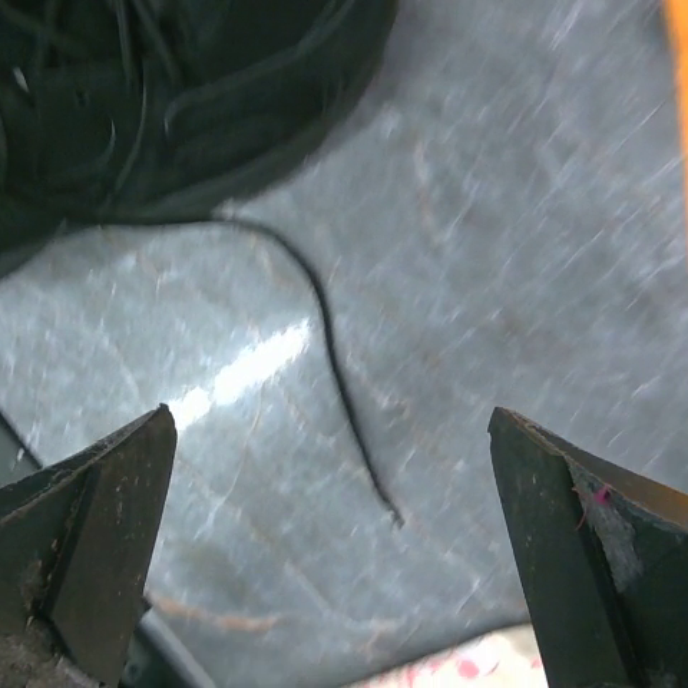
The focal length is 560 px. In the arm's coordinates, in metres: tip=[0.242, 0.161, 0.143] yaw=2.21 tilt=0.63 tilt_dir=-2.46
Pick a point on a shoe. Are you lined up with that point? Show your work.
Shoe: pixel (43, 121)
Spot straight below the gripper: (341, 325)
Error right in the image ≈ -0.091 m
Error up in the image ≈ 0.082 m
Image right, in the arm's axes = (cos(yaw), sin(yaw)) = (cos(2.21), sin(2.21)) = (-0.597, 0.803)
Image up, in the arm's axes = (-sin(yaw), cos(yaw)) = (-0.803, -0.597)
Move = error right × image right + error up × image up = -0.091 × (-0.597, 0.803) + 0.082 × (-0.803, -0.597) = (-0.012, -0.122) m
Target = tip + move = (0.242, 0.161) + (-0.012, -0.122) = (0.230, 0.039) m
Length of the move = √((-0.012)² + (-0.122)²) = 0.123 m
Lined up (within 0.02 m)? 0.123 ≥ 0.02, so no
